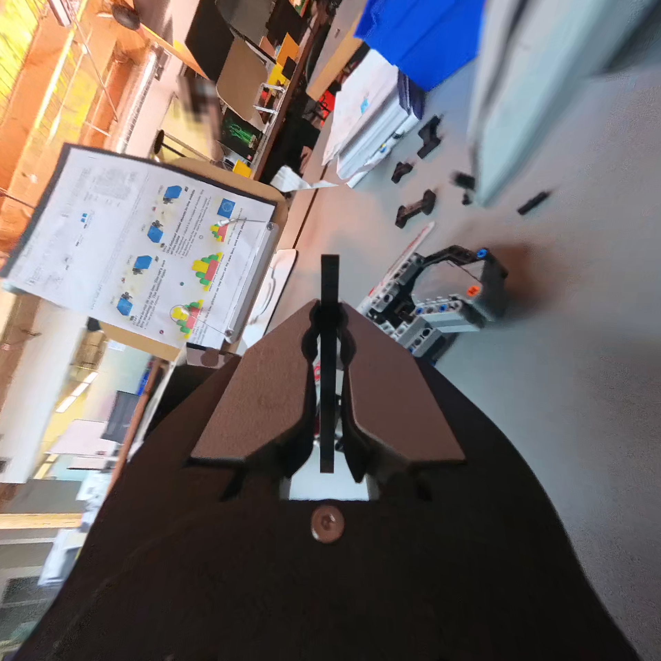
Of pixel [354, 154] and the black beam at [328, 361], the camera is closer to the black beam at [328, 361].
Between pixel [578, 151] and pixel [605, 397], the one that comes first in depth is pixel [605, 397].
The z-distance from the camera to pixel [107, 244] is 19 inches.
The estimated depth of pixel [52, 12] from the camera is 143 inches.
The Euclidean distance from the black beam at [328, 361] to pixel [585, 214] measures 6 inches.
